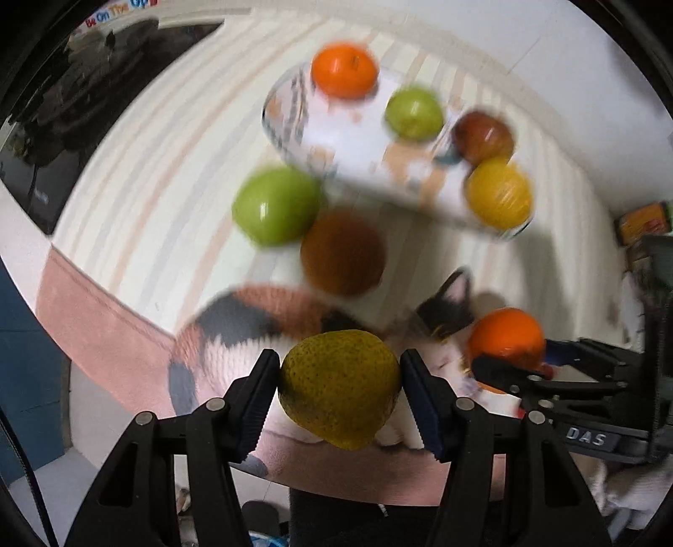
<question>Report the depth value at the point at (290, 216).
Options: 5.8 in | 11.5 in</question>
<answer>5.8 in</answer>
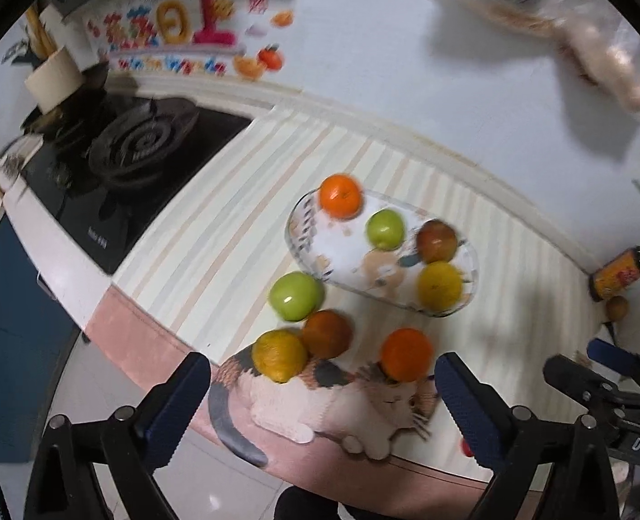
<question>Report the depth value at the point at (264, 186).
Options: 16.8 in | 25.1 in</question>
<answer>16.8 in</answer>
